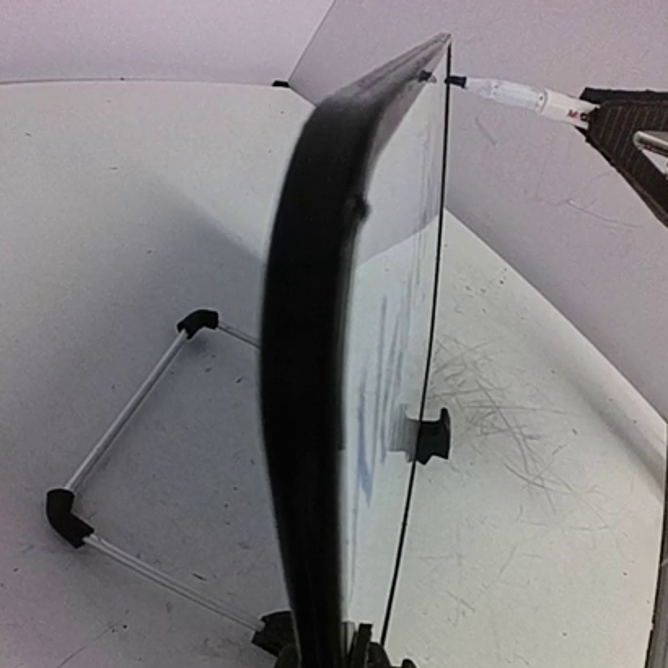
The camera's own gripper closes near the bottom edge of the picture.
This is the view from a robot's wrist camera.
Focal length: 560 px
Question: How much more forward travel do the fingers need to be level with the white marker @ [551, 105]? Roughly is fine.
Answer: 14 centimeters

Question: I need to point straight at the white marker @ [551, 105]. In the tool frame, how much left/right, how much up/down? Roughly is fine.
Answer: right 8 centimeters; up 10 centimeters

